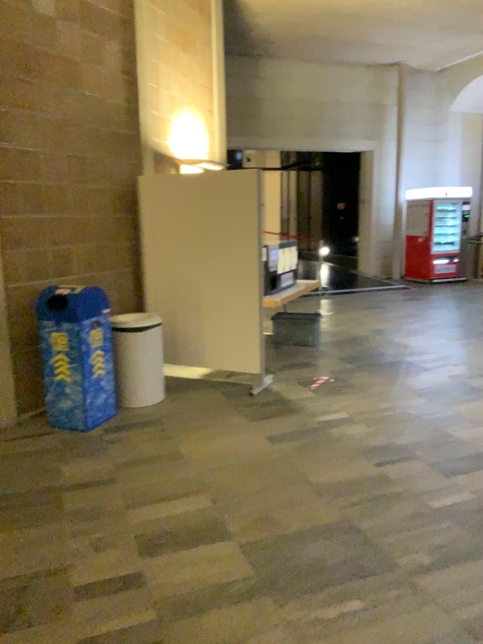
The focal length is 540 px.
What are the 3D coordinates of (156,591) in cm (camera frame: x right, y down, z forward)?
(-35, 115, 225)

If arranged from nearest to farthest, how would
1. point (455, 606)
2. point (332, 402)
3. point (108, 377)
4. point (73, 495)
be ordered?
point (455, 606) < point (73, 495) < point (108, 377) < point (332, 402)

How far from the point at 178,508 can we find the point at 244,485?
16.8 inches

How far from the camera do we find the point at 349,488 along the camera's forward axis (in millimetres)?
3072

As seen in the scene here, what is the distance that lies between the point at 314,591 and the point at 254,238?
3072mm

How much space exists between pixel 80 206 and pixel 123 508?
267cm

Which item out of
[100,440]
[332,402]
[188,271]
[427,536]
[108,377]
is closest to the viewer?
[427,536]

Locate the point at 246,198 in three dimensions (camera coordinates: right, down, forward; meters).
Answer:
(0.05, -1.00, 4.63)

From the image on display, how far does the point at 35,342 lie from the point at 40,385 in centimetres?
32

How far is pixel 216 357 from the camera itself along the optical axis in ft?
16.1

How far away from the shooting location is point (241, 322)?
481 cm

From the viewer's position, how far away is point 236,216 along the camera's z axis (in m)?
4.68

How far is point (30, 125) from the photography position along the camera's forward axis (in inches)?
159

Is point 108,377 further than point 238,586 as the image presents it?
Yes

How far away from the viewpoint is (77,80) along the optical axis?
14.5 ft

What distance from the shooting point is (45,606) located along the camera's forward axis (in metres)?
2.15

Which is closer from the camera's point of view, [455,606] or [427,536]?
[455,606]

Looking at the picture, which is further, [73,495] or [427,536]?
[73,495]

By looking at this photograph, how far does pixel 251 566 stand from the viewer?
7.89ft

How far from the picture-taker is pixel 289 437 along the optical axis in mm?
3793

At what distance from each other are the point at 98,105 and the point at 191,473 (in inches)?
127

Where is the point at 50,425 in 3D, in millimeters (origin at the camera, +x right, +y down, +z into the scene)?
(-1414, 820, 4004)

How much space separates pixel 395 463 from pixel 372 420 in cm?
72
